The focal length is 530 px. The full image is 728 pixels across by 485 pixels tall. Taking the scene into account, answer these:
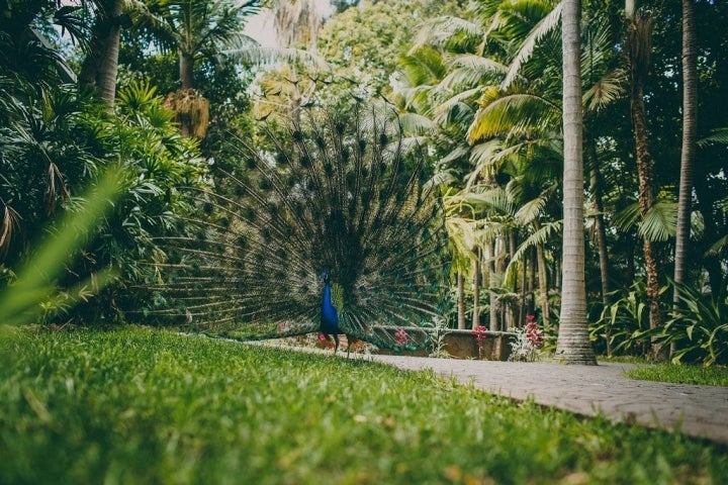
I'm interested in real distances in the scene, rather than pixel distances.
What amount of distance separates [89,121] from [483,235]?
1066cm

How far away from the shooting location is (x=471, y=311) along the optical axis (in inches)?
826

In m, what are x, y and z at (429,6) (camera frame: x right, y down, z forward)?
(2.94, -10.63, 23.88)

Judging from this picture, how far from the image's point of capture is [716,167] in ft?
38.3

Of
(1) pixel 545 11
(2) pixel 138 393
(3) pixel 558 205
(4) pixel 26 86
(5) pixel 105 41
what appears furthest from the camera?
(3) pixel 558 205

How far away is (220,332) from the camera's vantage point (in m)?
6.79

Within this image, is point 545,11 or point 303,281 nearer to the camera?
point 303,281

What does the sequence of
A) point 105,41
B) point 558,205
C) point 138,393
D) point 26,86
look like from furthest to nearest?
point 558,205 > point 105,41 > point 26,86 > point 138,393

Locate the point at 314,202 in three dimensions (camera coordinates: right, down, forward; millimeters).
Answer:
(-626, -510, 6770)

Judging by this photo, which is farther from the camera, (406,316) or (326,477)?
(406,316)

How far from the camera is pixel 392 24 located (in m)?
22.2

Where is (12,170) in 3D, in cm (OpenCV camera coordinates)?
(-427, -88, 645)

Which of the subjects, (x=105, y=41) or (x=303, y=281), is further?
(x=105, y=41)

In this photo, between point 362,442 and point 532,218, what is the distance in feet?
41.1

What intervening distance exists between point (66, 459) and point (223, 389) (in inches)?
58.5

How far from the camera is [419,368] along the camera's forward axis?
22.5 ft

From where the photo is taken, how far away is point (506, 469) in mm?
2135

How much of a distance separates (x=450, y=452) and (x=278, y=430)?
0.73m

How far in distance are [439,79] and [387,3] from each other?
26.0 ft

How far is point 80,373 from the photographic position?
3463mm

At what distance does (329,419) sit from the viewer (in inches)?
99.0

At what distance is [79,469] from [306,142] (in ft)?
18.1

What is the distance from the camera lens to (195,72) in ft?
61.6
